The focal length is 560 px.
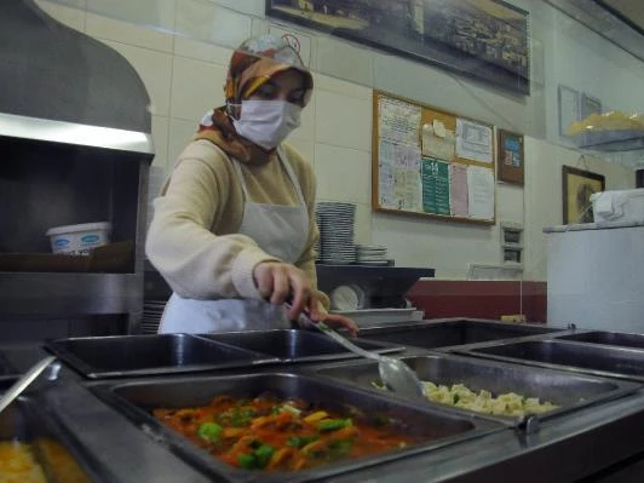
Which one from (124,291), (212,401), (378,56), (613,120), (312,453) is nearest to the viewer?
(312,453)

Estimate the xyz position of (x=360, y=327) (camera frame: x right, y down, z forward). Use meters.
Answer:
(0.13, 0.28, 1.86)

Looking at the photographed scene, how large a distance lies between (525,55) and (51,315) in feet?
6.74

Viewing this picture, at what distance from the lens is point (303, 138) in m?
3.73

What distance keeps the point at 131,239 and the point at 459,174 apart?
287 centimetres

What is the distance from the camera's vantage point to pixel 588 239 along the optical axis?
3003mm

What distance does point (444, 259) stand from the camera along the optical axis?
4.42 metres

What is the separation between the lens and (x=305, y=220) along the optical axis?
2.11 metres

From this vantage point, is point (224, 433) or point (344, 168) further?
point (344, 168)

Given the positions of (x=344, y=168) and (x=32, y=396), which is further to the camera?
(x=344, y=168)

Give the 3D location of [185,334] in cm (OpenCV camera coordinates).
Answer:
(-35, 24, 147)

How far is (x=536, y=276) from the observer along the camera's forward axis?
4874 millimetres

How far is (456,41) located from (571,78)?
59 cm

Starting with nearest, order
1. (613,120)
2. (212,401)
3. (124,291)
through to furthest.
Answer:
1. (212,401)
2. (613,120)
3. (124,291)

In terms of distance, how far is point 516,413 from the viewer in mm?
1036

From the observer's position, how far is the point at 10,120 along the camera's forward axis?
2.23m

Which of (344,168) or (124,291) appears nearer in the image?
(124,291)

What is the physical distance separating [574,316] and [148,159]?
2.36 meters

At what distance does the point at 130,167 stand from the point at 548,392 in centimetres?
210

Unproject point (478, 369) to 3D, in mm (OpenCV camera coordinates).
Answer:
(365, 299, 1301)

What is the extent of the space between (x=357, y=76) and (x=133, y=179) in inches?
57.9

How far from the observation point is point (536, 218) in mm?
5173

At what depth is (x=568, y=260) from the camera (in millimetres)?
3111
